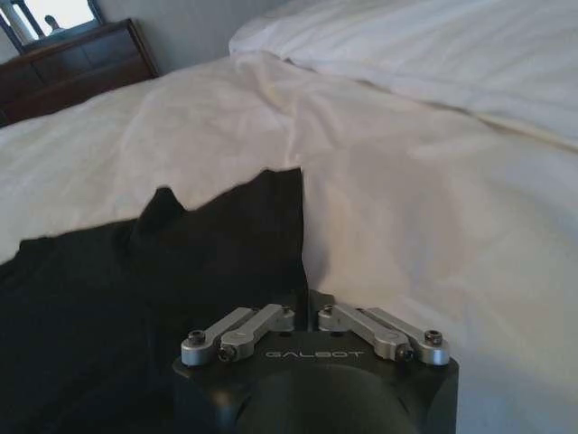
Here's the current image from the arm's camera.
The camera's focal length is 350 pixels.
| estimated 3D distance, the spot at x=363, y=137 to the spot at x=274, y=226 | 166 millimeters. |
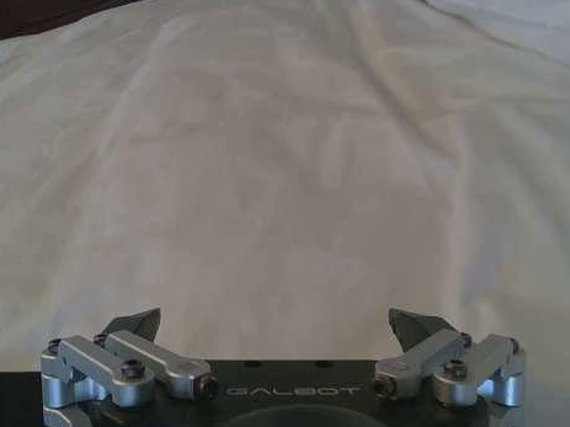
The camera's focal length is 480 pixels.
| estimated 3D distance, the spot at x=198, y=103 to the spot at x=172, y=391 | 380 millimeters. |
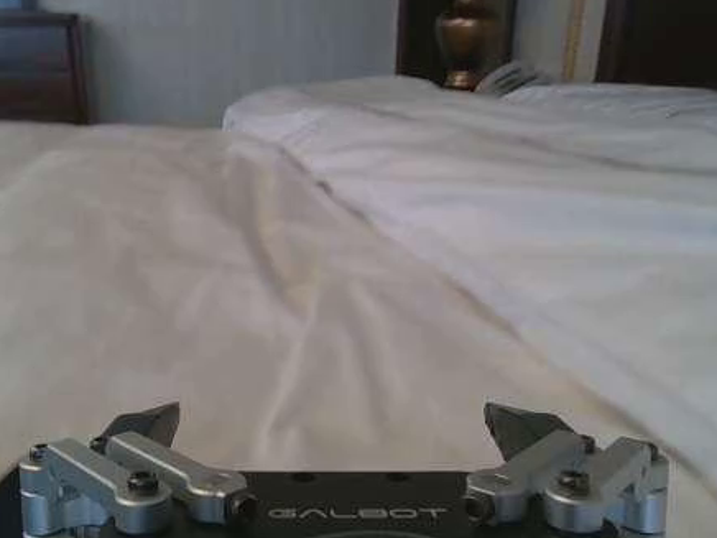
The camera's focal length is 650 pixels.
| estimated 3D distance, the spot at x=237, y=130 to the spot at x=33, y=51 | 1728 millimeters. |
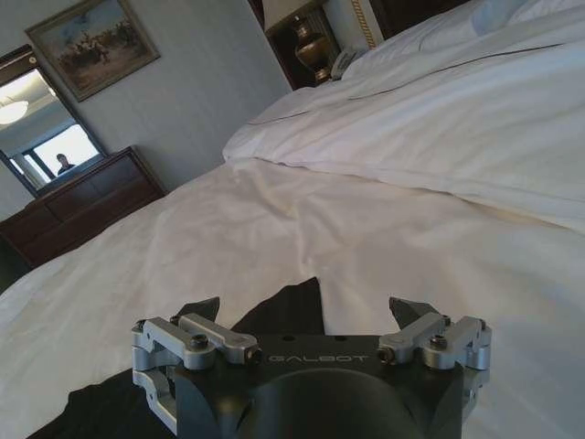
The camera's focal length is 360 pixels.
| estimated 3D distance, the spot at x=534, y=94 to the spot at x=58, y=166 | 3461 millimeters. |
